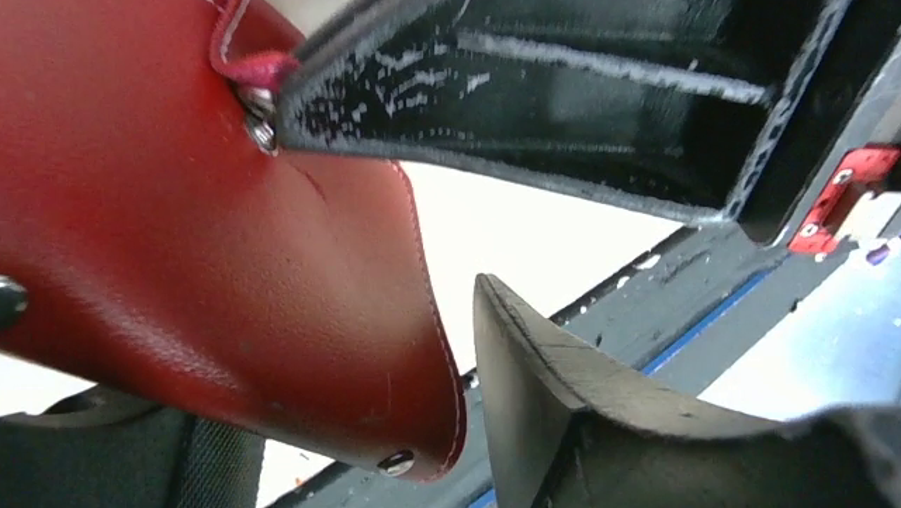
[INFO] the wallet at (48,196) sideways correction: left 3.4 centimetres
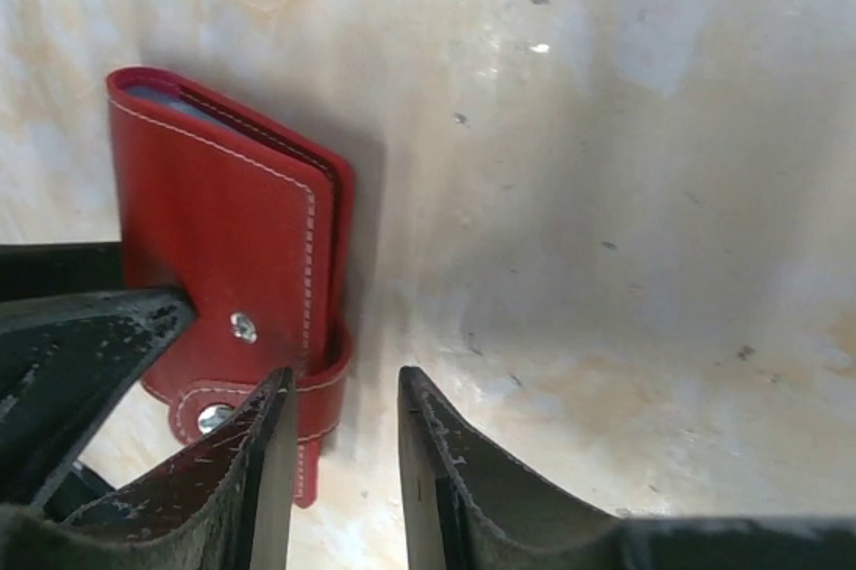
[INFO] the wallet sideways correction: left 2.5 centimetres
